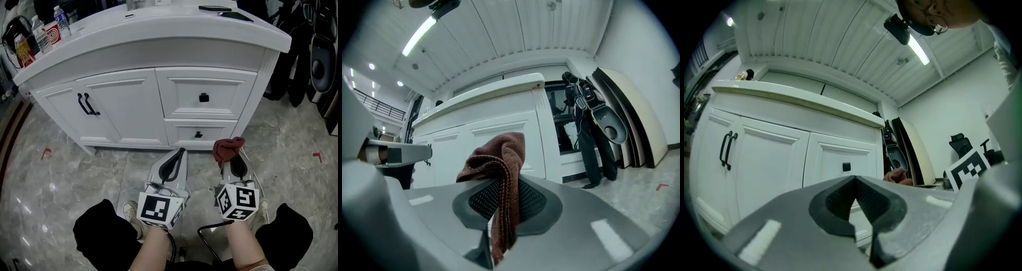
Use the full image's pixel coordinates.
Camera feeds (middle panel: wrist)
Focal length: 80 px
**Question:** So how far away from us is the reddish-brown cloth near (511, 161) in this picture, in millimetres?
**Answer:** Roughly 95 millimetres from the viewpoint.

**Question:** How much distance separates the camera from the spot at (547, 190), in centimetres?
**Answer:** Estimated at 6.2 centimetres.

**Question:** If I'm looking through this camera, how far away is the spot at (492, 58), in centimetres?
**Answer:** Estimated at 166.0 centimetres.

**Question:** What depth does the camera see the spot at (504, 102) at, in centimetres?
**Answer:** It's roughly 30.4 centimetres from the lens.

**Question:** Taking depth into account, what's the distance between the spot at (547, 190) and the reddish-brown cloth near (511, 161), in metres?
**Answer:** approx 0.049 metres

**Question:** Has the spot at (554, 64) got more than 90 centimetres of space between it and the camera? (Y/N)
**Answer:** Y.

